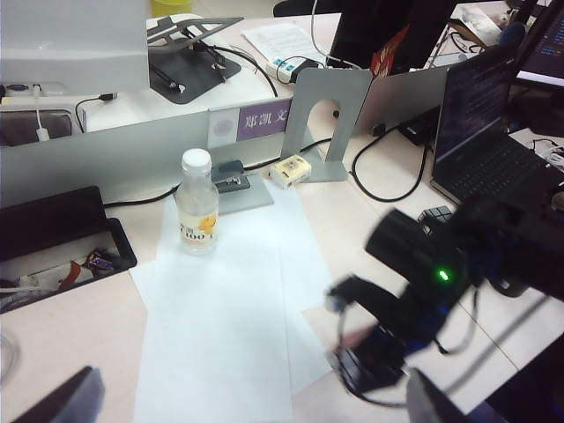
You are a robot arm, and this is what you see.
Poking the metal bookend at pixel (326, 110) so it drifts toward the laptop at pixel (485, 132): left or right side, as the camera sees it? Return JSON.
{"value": "left"}
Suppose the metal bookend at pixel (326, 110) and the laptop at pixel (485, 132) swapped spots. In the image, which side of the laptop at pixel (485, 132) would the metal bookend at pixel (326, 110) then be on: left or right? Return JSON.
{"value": "right"}
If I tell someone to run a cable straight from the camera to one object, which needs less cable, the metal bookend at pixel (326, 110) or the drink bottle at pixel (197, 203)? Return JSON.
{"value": "the drink bottle"}
